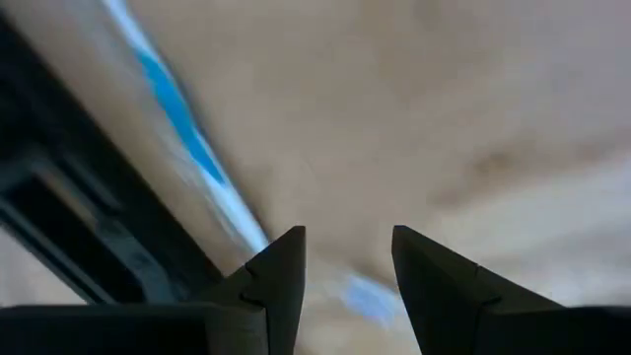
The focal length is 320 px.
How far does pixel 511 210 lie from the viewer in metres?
0.150

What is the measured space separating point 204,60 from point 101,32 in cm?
4.5

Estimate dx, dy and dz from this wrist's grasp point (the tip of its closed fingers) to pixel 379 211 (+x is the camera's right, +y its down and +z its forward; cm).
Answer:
(2.0, -0.4, 5.1)

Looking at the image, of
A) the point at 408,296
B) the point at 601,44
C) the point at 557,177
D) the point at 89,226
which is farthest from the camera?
the point at 89,226

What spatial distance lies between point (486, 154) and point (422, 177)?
0.028 m

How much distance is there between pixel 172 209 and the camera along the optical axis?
0.587ft

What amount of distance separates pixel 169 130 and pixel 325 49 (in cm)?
8.4

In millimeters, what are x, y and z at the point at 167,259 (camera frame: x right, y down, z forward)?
(-84, 44, 176)

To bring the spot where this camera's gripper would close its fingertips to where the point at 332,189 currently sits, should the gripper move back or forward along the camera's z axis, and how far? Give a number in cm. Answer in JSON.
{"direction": "forward", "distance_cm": 4.8}

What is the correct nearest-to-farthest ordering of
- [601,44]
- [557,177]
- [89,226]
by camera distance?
[601,44], [557,177], [89,226]

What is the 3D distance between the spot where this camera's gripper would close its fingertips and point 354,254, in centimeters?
7.3

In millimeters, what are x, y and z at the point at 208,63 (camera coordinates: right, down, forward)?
(-46, -49, 134)

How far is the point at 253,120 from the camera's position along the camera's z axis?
145mm

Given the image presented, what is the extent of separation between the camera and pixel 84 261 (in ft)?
0.616

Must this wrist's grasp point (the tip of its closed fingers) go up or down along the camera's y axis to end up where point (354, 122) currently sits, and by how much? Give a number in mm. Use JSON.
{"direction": "up", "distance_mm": 44}

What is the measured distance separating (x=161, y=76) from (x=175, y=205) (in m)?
0.071

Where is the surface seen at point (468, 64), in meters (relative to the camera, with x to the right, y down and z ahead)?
(0.057, -0.044, 0.121)

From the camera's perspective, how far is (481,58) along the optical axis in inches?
4.69

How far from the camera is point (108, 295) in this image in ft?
0.651

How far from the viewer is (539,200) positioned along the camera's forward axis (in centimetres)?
14.5

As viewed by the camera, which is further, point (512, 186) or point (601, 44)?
point (512, 186)

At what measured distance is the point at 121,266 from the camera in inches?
7.18

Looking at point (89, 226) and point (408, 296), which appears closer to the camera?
point (408, 296)

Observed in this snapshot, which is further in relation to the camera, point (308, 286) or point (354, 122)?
point (308, 286)

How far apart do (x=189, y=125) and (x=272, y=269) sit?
0.338ft

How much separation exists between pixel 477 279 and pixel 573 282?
14.4 centimetres

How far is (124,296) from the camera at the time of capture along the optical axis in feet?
0.641
